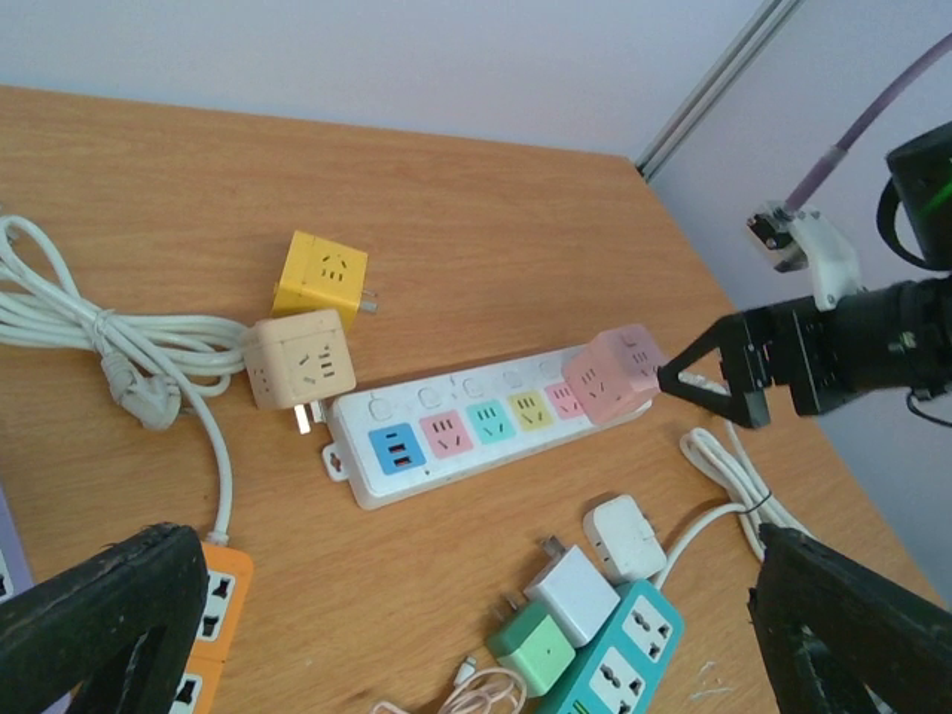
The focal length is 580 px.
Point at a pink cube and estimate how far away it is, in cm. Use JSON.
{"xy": [613, 374], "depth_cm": 47.1}
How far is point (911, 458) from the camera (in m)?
0.68
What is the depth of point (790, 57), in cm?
74.0
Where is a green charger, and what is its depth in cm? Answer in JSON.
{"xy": [531, 649], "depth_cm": 37.0}
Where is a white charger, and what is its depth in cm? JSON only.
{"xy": [574, 595], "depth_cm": 40.3}
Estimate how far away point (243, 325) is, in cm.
44.3
